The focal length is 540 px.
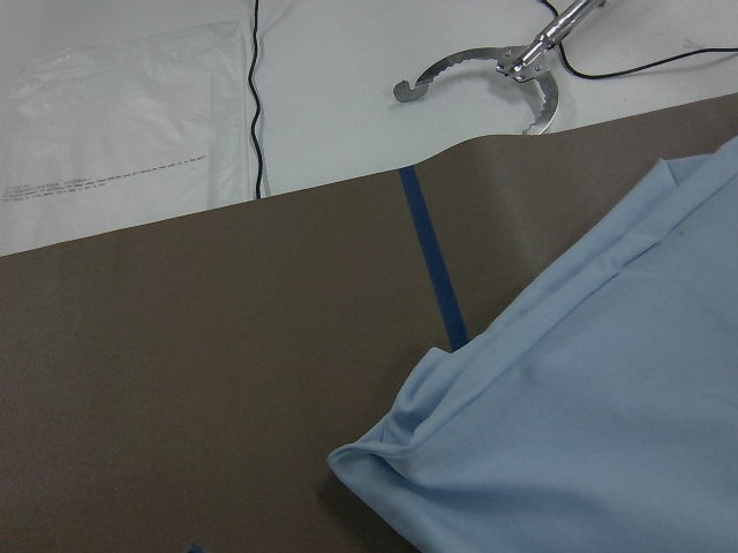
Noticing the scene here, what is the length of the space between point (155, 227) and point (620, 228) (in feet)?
0.932

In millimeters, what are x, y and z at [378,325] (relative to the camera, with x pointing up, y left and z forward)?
(-25, -5, 292)

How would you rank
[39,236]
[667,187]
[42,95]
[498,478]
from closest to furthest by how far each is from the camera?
[498,478] → [667,187] → [39,236] → [42,95]

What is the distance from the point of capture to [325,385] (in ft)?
0.913

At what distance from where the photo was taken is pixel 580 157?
0.337 metres

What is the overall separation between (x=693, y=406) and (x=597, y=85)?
377mm

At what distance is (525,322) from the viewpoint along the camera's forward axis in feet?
0.925

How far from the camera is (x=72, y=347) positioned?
0.307 m

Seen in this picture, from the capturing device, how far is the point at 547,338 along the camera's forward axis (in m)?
0.276

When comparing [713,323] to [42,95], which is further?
[42,95]

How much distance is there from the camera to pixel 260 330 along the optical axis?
0.981 feet

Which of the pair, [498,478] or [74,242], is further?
[74,242]

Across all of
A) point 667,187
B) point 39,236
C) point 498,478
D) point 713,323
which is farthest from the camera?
point 39,236

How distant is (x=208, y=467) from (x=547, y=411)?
6.56 inches

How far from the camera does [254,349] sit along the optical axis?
11.55 inches

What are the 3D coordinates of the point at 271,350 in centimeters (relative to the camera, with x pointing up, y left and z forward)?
(-3.9, 5.3, 29.2)

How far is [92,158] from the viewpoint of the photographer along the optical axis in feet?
1.777

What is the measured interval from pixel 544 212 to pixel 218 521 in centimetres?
24.1

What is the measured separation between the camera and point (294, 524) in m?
0.244

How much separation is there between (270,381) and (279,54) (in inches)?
17.50

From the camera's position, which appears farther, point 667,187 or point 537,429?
point 667,187

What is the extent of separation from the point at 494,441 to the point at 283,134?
1.272 feet

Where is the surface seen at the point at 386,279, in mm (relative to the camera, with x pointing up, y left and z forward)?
(0, -10, 307)
